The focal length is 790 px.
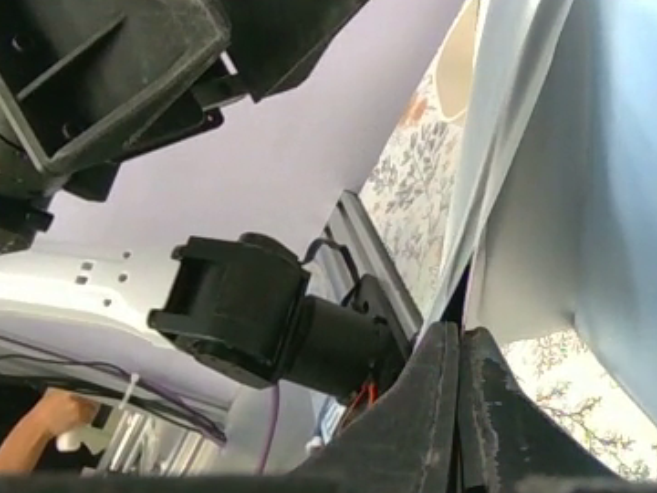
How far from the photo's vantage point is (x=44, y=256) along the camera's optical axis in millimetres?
564

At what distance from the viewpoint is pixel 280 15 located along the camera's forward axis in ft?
0.893

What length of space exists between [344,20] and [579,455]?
0.199 metres

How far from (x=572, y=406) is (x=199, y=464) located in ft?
2.183

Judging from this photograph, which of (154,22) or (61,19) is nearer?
(154,22)

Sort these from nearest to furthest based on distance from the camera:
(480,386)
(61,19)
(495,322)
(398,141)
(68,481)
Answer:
(68,481)
(480,386)
(495,322)
(61,19)
(398,141)

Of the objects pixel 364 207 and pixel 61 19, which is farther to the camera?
pixel 364 207

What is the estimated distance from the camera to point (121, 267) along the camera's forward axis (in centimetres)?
54.3

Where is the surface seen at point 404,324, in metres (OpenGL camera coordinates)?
(0.057, -0.056, -0.572)

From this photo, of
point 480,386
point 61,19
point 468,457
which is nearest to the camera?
point 468,457

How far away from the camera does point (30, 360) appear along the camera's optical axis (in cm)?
86.1

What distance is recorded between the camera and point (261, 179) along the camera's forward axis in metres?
0.839

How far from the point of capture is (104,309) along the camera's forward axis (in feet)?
1.780

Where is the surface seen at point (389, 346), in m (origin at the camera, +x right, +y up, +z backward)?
(0.045, -0.070, -0.556)

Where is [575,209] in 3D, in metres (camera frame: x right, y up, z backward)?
(0.046, 0.007, -0.142)

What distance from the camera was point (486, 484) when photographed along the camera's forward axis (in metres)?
0.073

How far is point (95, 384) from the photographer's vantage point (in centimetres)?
88.5

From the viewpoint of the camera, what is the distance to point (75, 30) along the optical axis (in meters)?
0.246

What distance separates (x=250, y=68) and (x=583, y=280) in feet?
0.582

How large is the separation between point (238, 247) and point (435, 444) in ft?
1.472

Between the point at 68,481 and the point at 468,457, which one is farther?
the point at 468,457

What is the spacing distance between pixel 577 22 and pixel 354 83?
69.7 cm

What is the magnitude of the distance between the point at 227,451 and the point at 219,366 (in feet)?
1.162
